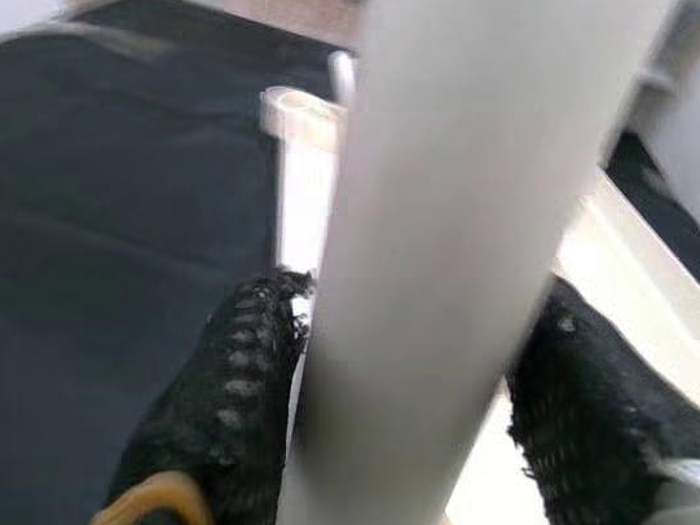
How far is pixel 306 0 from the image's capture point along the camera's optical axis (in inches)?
40.18

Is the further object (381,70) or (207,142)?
(207,142)

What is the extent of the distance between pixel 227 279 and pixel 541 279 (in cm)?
31.4

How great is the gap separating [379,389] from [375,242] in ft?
0.068

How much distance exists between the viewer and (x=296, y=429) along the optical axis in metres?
0.083

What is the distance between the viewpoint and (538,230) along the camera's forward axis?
0.062m

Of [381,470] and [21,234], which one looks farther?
[21,234]

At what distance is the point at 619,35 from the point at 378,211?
32 mm

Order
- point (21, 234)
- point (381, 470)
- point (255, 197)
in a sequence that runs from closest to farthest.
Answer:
1. point (381, 470)
2. point (21, 234)
3. point (255, 197)

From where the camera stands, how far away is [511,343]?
0.071m

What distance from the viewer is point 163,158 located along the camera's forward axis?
454 mm

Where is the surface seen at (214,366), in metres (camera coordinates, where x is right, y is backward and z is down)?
(-0.016, -0.064, 0.013)

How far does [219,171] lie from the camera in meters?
0.456

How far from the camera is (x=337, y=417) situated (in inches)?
2.96

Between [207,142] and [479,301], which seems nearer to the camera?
[479,301]

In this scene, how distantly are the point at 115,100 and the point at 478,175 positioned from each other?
1.759 ft

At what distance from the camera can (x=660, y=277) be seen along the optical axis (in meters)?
0.426

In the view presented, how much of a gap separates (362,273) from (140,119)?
0.490 meters

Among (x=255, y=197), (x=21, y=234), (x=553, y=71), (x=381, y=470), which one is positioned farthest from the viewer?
(x=255, y=197)

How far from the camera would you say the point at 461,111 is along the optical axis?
0.056 metres

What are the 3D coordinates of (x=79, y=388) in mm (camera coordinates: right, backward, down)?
(-144, -278, 67)

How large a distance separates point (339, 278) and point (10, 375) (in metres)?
0.278

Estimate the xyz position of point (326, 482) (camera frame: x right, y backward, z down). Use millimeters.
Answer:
(-3, -81, 34)
